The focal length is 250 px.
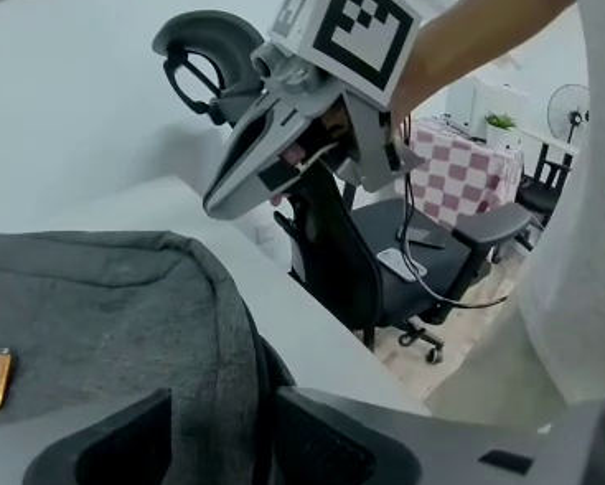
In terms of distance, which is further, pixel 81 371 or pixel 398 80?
pixel 398 80

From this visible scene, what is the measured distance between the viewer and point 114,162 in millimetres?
541

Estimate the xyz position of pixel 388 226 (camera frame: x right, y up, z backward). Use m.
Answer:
(0.281, 0.053, -0.845)

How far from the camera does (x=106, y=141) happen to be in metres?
0.505

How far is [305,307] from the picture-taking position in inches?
8.02

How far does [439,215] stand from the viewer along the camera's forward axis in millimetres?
1098

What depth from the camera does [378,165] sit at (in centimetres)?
19.2

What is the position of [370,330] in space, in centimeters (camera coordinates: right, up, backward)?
(23.1, -28.2, -81.2)

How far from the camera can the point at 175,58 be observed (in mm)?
336

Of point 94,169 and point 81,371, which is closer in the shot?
point 81,371

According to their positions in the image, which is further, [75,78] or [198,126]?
[198,126]

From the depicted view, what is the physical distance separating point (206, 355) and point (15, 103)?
75.6 centimetres

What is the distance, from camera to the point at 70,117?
1.365 ft

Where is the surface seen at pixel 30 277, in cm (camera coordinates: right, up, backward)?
(-21.6, -2.4, -12.2)

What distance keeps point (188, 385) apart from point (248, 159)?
0.148 metres

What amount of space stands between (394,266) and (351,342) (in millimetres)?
554

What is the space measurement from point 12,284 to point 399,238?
33.87 inches

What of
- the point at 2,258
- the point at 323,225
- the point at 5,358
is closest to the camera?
the point at 5,358

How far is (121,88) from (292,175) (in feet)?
2.119

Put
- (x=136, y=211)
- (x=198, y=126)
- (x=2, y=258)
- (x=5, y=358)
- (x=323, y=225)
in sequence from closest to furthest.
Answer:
(x=5, y=358), (x=2, y=258), (x=136, y=211), (x=323, y=225), (x=198, y=126)

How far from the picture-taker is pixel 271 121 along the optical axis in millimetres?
172

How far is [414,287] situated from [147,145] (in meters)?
0.814

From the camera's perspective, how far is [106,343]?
0.112m
